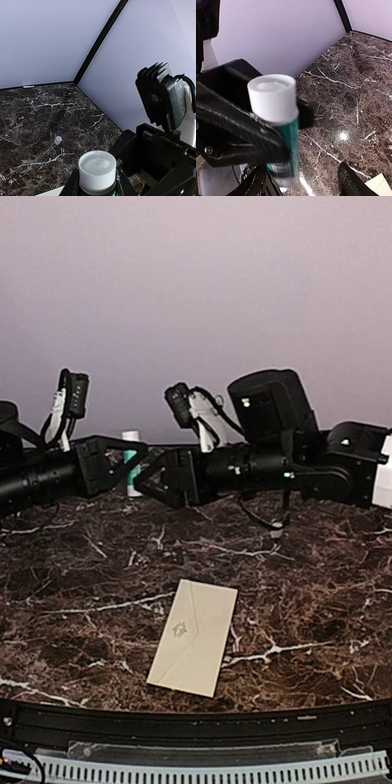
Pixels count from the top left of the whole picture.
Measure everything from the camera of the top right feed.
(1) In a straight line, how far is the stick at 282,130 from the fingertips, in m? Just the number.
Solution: 0.049
